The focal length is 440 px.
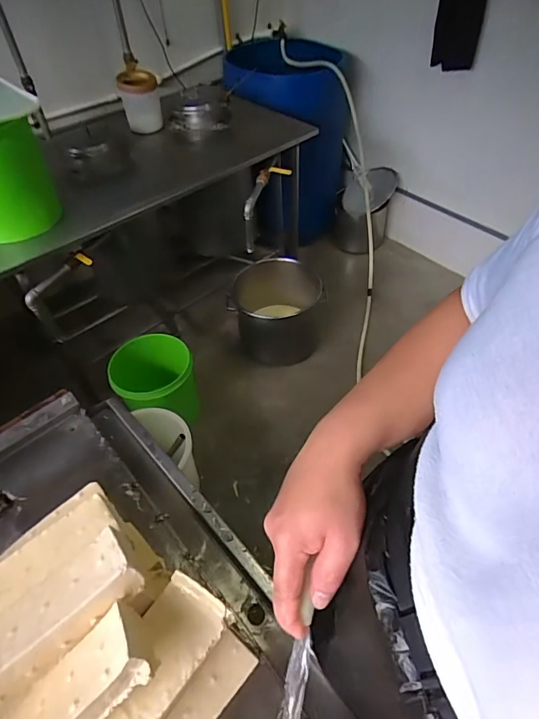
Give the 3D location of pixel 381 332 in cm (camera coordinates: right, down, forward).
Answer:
(50.7, -12.1, 198.8)

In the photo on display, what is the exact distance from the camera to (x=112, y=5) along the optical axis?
59.19 inches

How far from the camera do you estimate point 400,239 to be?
2.33 metres

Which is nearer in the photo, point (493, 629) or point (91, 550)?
point (493, 629)

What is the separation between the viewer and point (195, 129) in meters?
1.66

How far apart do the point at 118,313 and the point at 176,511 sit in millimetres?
1352

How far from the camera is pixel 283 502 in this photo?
1.253ft

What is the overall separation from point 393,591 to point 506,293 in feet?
0.74

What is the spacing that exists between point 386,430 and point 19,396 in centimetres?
174.0

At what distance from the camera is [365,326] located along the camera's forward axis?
2.00m

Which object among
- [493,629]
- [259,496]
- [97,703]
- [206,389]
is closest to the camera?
[493,629]

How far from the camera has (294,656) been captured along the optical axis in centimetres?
37.7

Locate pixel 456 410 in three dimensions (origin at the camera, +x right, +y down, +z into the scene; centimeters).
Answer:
(11.7, 3.2, 27.6)

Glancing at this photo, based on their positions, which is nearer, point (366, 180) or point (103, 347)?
point (103, 347)

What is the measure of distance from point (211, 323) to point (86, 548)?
5.169 ft

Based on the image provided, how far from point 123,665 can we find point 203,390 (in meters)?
1.33

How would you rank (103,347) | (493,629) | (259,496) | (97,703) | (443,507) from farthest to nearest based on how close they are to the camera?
(103,347), (259,496), (97,703), (443,507), (493,629)

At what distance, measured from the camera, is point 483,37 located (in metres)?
1.60

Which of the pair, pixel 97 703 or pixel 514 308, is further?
pixel 97 703

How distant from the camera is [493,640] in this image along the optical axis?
7.92 inches

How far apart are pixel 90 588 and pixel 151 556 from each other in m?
0.12

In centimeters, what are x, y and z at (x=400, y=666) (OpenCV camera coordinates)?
(9.0, 21.1, 30.2)

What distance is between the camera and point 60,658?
1.554ft
